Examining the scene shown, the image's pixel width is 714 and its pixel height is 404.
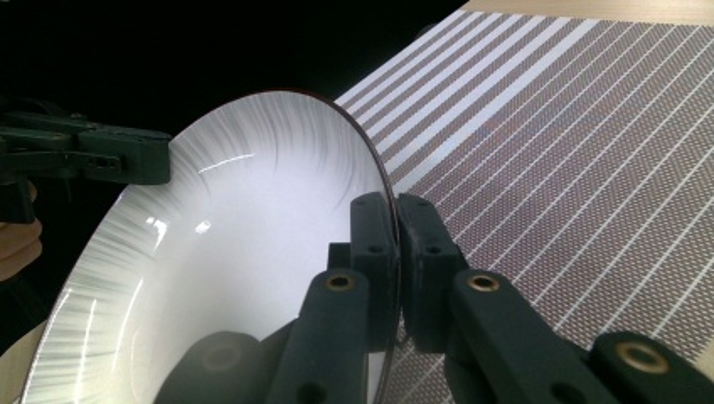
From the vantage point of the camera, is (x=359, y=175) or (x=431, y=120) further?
(x=431, y=120)

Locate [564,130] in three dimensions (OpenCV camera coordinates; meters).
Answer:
(0.128, -0.043, 0.224)

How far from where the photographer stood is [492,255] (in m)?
0.185

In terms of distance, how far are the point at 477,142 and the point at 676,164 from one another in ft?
0.339

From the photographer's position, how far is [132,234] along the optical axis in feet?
0.619

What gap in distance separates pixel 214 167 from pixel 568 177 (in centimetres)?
19.0

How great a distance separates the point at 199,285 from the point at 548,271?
0.163 meters

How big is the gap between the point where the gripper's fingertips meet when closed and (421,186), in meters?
0.129

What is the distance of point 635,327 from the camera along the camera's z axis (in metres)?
0.142

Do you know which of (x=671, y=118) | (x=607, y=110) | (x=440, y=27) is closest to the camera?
(x=671, y=118)

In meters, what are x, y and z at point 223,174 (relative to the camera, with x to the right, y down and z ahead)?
(-0.068, -0.014, 0.188)

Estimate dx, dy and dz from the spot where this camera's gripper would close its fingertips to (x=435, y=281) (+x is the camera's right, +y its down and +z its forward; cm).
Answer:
(0.8, 1.0, -3.6)

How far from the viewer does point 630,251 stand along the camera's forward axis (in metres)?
0.162

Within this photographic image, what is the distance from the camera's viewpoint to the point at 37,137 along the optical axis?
171 mm

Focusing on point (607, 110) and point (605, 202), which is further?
point (607, 110)

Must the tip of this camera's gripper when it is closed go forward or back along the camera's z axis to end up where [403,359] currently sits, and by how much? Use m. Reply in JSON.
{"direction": "forward", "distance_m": 0.054}

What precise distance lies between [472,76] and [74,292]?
29.9cm

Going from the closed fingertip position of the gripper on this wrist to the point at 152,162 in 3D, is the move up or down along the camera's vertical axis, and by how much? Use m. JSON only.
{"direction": "up", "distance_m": 0.026}

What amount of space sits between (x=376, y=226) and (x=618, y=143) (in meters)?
0.187

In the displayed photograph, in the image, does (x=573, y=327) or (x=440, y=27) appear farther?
(x=440, y=27)

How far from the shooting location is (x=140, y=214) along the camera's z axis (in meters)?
0.191

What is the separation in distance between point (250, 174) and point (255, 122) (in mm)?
26

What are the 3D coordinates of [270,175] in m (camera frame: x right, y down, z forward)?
(-0.041, -0.012, 0.176)

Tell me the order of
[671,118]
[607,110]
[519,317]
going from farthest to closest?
[607,110], [671,118], [519,317]

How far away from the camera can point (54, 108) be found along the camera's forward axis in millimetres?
215

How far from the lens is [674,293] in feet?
0.476

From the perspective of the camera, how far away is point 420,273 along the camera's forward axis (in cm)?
7.7
